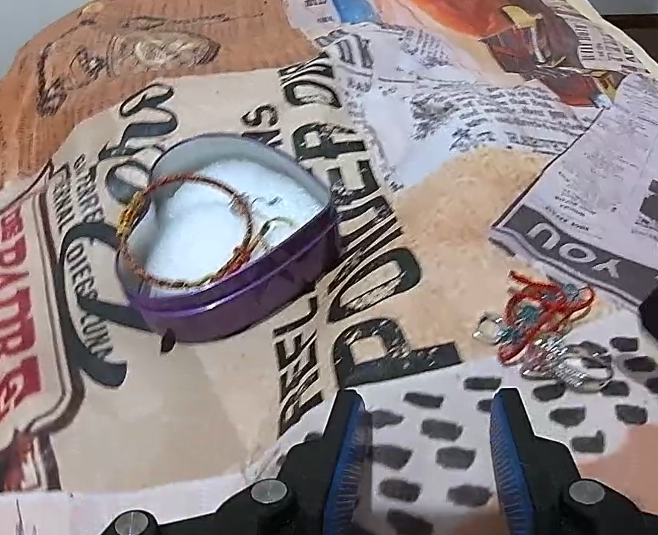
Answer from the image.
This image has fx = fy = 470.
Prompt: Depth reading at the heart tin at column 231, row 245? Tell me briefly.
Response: Approximately 206 mm.

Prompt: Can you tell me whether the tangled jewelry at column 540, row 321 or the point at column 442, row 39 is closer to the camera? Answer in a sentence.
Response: It looks like the tangled jewelry at column 540, row 321 is nearer.

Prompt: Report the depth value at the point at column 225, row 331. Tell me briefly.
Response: Somewhere near 201 mm.

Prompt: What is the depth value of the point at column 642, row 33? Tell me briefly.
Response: 1529 mm or so.

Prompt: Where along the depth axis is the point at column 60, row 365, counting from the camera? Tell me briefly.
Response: Around 191 mm.

